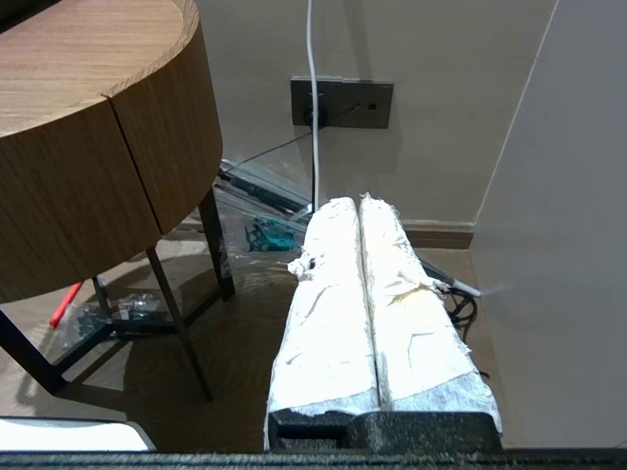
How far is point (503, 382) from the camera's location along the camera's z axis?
767 millimetres

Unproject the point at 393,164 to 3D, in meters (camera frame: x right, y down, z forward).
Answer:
(0.157, -0.139, 0.836)

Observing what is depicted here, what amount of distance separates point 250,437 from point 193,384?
0.147 m

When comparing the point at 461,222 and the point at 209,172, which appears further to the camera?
the point at 461,222

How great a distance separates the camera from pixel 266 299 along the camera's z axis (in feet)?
2.941

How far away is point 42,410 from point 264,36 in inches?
29.54

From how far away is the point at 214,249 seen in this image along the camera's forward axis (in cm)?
78.9

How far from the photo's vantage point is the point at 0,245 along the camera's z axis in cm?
32.8

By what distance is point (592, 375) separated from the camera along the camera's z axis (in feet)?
1.650

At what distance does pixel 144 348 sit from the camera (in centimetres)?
82.3

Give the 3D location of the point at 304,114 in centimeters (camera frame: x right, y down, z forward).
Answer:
(-1.9, -21.7, 75.8)

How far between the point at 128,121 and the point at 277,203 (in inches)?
20.56

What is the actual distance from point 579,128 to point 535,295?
0.260 metres

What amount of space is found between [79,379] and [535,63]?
968 mm

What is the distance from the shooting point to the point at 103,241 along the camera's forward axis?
0.379 m

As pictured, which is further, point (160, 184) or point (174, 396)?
point (174, 396)

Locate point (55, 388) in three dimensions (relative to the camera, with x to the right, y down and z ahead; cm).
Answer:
(-46.9, 27.7, 75.5)

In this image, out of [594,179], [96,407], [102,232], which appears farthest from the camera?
[96,407]

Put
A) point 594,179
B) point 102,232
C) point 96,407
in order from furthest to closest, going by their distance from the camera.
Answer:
point 96,407 > point 594,179 > point 102,232

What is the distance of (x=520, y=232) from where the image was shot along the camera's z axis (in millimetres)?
705

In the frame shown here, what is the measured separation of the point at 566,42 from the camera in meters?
0.567

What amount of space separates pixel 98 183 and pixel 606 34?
57.0 centimetres

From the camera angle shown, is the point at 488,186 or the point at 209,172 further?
the point at 488,186
